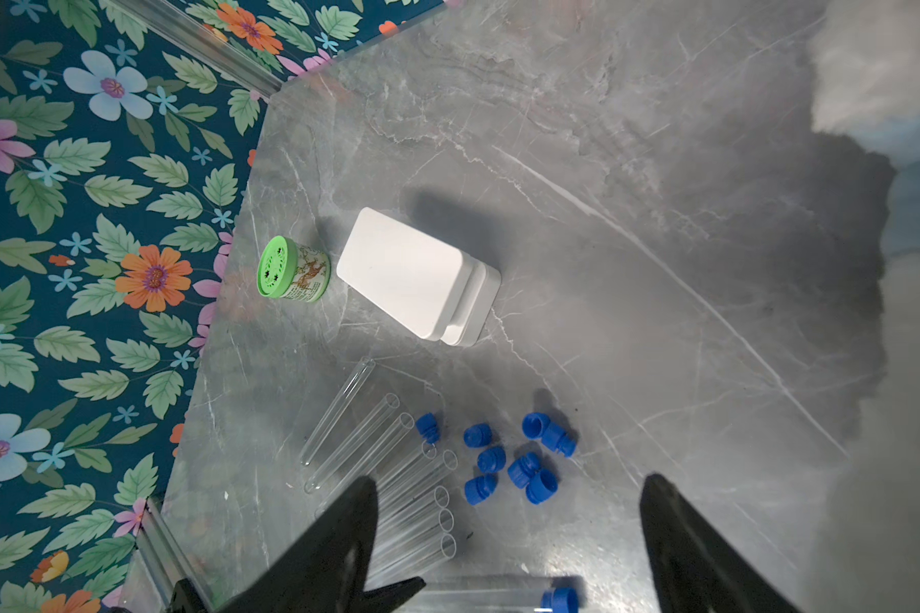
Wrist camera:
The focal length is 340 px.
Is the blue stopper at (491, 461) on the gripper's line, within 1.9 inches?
No.
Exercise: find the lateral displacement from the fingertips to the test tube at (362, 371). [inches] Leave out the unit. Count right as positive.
-5.6
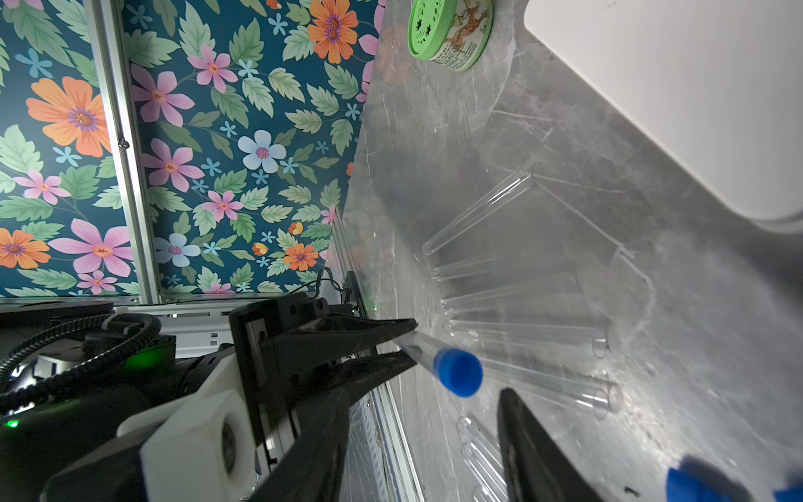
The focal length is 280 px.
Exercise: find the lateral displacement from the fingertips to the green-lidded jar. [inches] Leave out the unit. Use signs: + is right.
1.1
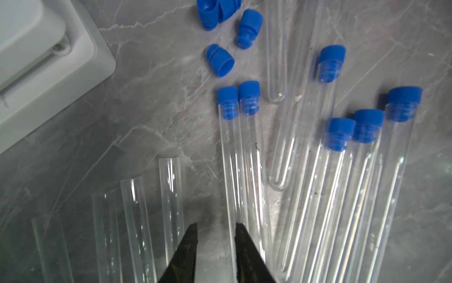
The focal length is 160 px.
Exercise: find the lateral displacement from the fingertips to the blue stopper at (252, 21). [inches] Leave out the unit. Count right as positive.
0.9
